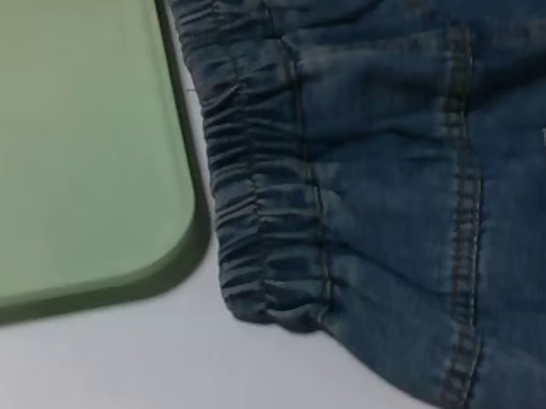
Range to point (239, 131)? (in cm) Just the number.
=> 42
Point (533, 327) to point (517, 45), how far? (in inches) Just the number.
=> 5
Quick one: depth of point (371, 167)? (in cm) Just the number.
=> 42
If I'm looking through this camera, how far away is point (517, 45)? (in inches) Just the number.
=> 17
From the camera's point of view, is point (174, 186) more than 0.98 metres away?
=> no
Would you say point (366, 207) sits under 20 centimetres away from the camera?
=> no
